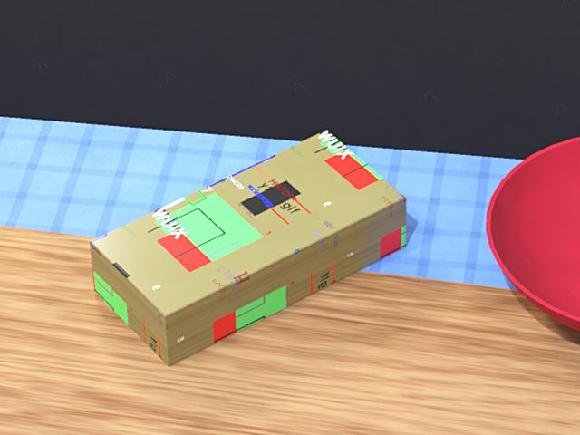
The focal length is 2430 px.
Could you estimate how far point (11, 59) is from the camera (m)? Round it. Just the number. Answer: 1.9
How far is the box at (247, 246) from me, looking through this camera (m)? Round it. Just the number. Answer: 1.5
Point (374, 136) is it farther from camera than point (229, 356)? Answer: yes
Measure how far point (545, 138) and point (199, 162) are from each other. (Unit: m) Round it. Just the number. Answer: 0.3
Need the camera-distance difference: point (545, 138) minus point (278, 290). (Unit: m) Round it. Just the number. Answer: 0.3
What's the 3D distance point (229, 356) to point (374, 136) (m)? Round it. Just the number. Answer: 0.4
